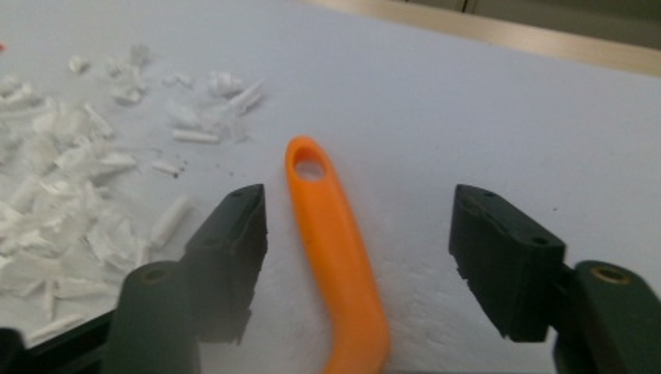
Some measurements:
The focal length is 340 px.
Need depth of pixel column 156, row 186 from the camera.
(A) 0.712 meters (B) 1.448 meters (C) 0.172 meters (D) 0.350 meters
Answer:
C
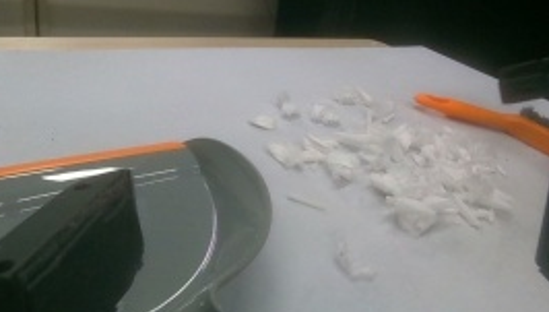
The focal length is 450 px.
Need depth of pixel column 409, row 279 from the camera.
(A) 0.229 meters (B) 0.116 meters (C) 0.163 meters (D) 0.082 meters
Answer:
A
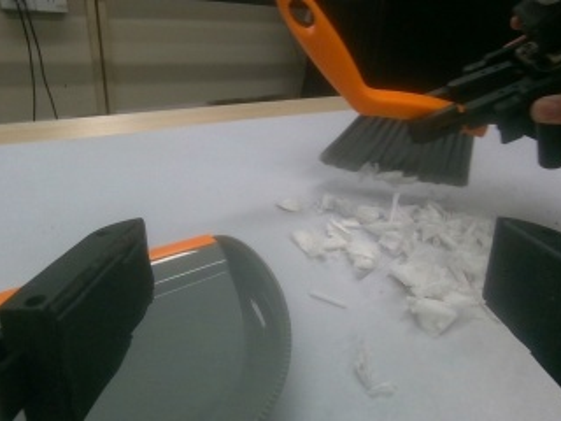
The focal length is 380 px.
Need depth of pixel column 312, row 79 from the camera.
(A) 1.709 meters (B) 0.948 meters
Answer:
A
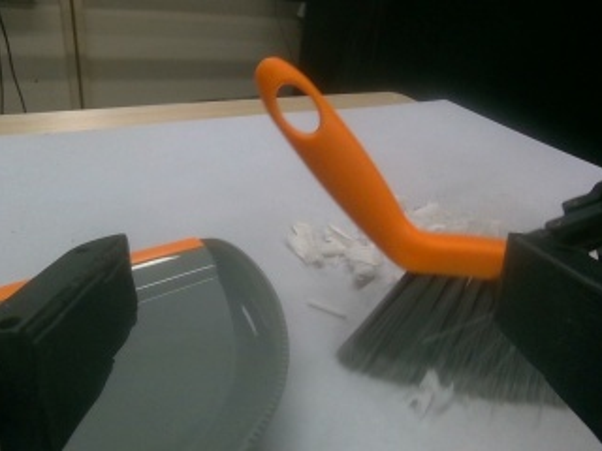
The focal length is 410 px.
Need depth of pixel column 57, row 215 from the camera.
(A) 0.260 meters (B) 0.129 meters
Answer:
A
